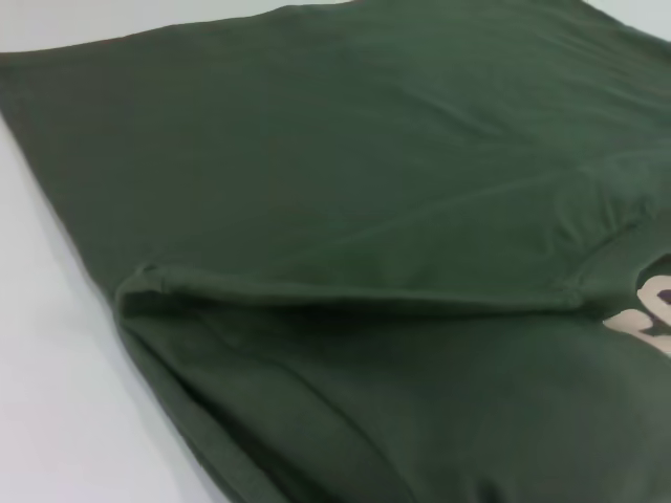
What's the camera's distance to pixel x=84, y=136?
[1] 34.6 cm
[2] 7.6 cm
[3] 12.6 cm
[4] 20.9 cm

[1] 34.6 cm

Please determine whether pixel x=194, y=414 is closer to the camera than pixel x=201, y=223.
[1] No
[2] Yes

[2] Yes

Is pixel x=289, y=287 further back in the scene than pixel x=447, y=196?
[1] Yes
[2] No

[2] No

What's the camera's distance to pixel x=416, y=433?
[1] 45.3 cm
[2] 22.6 cm
[3] 32.0 cm

[2] 22.6 cm

Depth to pixel x=376, y=165, please.
[1] 20.8 cm
[2] 35.3 cm

[2] 35.3 cm

